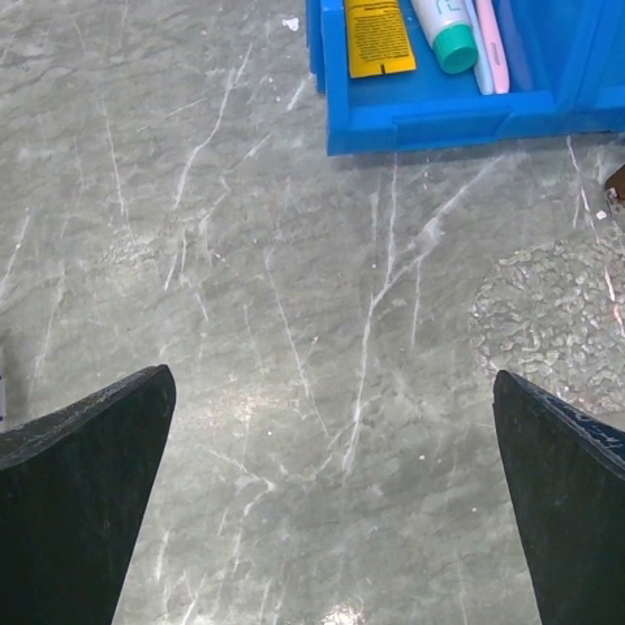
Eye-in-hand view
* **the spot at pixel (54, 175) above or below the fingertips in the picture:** above
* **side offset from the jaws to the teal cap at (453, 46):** right 2.8 in
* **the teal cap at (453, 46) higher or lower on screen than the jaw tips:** higher
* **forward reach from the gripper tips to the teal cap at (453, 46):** 11.7 in
